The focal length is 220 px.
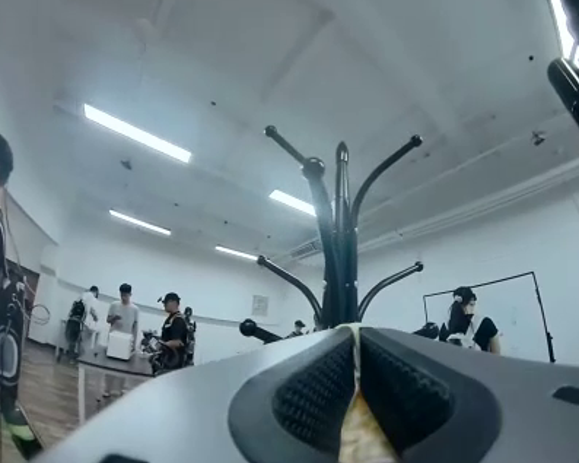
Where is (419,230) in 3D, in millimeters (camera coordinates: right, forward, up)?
(1854, 2791, 6)

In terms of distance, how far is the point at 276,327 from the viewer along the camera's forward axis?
6091 millimetres

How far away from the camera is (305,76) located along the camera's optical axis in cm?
209.2

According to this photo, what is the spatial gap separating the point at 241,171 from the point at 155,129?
1436 mm

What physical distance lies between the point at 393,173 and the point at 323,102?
5.286ft

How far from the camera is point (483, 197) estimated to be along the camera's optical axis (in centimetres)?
192.5

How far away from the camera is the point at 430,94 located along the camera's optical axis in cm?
189.4

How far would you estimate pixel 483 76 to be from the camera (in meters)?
1.468

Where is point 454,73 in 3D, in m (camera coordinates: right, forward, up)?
(1.684, 1.596, 1.755)

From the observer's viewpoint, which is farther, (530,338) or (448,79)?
(448,79)

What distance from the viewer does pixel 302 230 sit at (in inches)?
190.88

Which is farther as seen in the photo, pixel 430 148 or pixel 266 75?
pixel 430 148

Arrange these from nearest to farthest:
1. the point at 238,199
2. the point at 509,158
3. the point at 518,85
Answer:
1. the point at 518,85
2. the point at 509,158
3. the point at 238,199

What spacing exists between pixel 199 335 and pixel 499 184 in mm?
6574

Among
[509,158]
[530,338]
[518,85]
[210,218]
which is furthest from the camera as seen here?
[210,218]

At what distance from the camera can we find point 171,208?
15.170ft

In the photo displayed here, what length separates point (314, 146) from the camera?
294.1cm

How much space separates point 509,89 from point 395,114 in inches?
59.05

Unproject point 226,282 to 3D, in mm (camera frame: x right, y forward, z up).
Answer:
(-1601, 5654, -1277)

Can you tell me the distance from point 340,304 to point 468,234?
331.3 centimetres

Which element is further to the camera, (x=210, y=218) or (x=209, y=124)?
(x=210, y=218)

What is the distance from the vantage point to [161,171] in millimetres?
3586

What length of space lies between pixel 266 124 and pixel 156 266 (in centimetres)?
399.3
